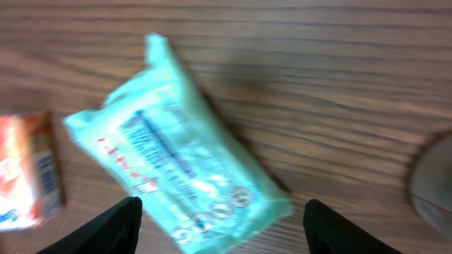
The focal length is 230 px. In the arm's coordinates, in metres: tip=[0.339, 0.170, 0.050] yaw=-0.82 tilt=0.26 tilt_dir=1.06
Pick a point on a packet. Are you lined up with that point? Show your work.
Packet: pixel (156, 137)
Going straight down, the gripper lands at: (229, 176)
Gap right in the image ≈ -0.041 m
Gap up in the image ≈ 0.022 m
Image right, in the arm's axes = (cos(yaw), sin(yaw)) = (cos(-0.82), sin(-0.82)) = (0.682, -0.731)
Image up, in the arm's axes = (-sin(yaw), cos(yaw)) = (0.731, 0.682)
Move = gap right × image right + gap up × image up = -0.041 × (0.682, -0.731) + 0.022 × (0.731, 0.682) = (-0.012, 0.045) m
Goal = tip + move = (0.339, 0.170) + (-0.012, 0.045) = (0.327, 0.215) m
Distance to move = √((-0.012)² + 0.045²) = 0.047 m
Lined up (within 0.02 m)? 0.047 ≥ 0.02, so no
